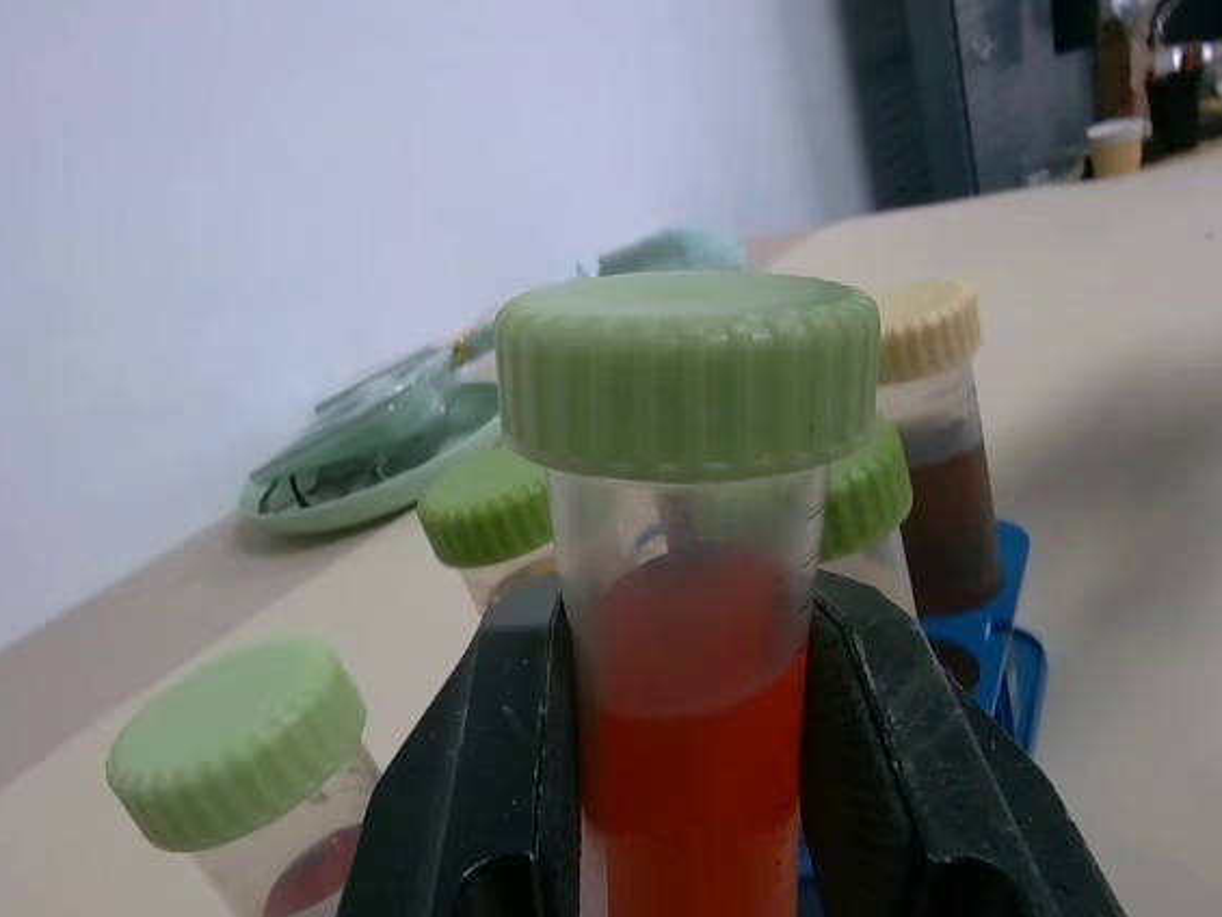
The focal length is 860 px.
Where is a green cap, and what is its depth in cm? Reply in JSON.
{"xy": [697, 377], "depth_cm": 5.9}
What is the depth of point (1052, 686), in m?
0.228
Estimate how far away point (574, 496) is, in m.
0.071
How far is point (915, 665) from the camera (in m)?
0.072
